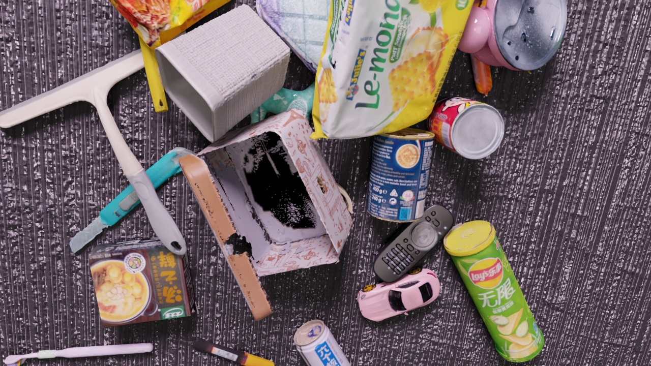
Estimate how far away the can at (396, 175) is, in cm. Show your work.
Edge pixels: (405, 128), (394, 221)
Actual size parallel to the image plane ~ 12.1 cm
Size in pixels = sqrt((405 - 394)**2 + (221 - 128)**2) = 94 px
Focal length ~ 470 px
Depth = focal length * actual size / size in pixels = 470 * 12.1 / 94 = 60.5 cm
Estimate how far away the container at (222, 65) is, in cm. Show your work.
Edge pixels: (174, 102), (268, 25)
Actual size parallel to the image plane ~ 13.3 cm
Size in pixels = sqrt((268 - 174)**2 + (102 - 25)**2) = 122 px
Depth = focal length * actual size / size in pixels = 470 * 13.3 / 122 = 51.2 cm
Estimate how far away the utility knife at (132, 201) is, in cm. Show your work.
Edge pixels: (69, 245), (189, 150)
Actual size parallel to the image plane ~ 19.5 cm
Size in pixels = sqrt((189 - 69)**2 + (245 - 150)**2) = 153 px
Depth = focal length * actual size / size in pixels = 470 * 19.5 / 153 = 59.9 cm
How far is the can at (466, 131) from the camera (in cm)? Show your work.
Edge pixels: (428, 126), (504, 126)
Actual size parallel to the image plane ~ 9.6 cm
Size in pixels = 504 - 428 = 76 px
Depth = focal length * actual size / size in pixels = 470 * 9.6 / 76 = 59.4 cm
